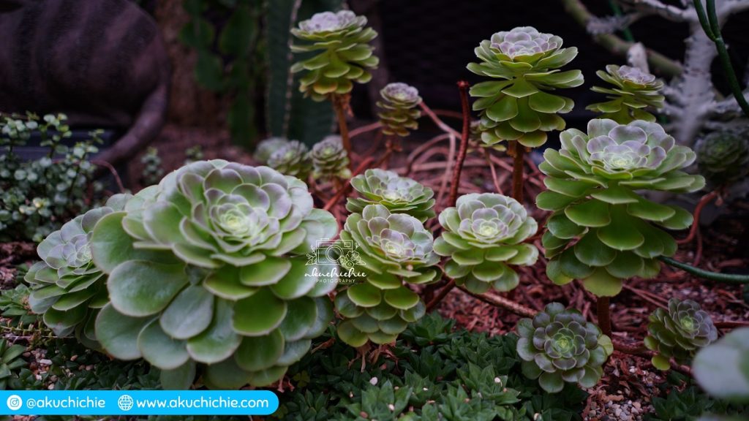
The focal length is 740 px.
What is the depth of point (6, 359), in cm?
61.9
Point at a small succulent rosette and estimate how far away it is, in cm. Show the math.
Location: (215, 274)
Edge pixels: (96, 319), (336, 229)
Size in pixels = sqrt((336 - 96)^2 + (319 - 229)^2) = 256 px
True size: about 19.0 cm
Depth = focal length * true size / size in pixels = 740 * 19.0 / 256 = 54.9 cm
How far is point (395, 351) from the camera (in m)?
0.654
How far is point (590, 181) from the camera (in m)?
0.573
